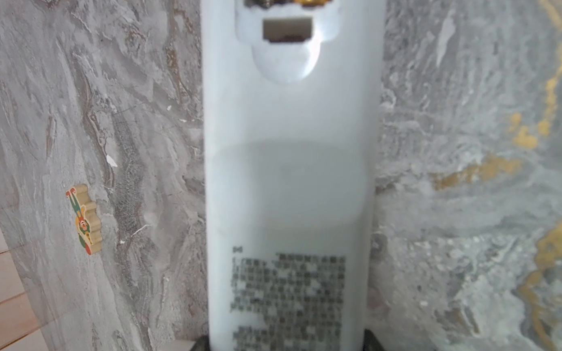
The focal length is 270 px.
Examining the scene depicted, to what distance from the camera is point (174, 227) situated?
0.573 ft

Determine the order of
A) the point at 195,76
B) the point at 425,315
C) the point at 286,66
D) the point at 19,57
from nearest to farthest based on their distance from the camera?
the point at 286,66 < the point at 425,315 < the point at 195,76 < the point at 19,57

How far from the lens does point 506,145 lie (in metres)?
0.080

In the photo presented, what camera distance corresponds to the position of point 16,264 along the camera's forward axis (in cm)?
41.2

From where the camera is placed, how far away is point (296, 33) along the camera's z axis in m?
0.069

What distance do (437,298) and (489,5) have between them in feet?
0.289

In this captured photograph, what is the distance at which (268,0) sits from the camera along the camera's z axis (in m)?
0.068

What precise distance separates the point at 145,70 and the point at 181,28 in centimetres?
3.6

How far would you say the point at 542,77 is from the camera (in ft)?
0.241

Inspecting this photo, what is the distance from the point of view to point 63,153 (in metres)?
0.236

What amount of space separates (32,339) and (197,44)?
593 millimetres

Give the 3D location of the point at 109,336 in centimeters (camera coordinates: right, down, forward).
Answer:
(-18.1, 15.9, 28.0)

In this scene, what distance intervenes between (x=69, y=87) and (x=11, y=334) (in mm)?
475

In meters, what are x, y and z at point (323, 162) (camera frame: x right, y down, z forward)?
(0.011, -0.003, 0.070)

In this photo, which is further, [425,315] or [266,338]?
[425,315]

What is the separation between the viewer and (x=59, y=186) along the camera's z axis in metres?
0.255

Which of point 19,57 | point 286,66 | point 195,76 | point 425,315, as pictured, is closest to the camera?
point 286,66

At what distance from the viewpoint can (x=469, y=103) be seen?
3.25 inches

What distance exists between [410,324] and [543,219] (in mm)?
57

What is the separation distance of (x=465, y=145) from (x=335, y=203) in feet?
0.157

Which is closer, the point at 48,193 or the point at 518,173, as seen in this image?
the point at 518,173

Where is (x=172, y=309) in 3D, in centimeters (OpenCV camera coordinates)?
(-8.1, 9.3, 19.9)

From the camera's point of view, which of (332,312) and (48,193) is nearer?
(332,312)
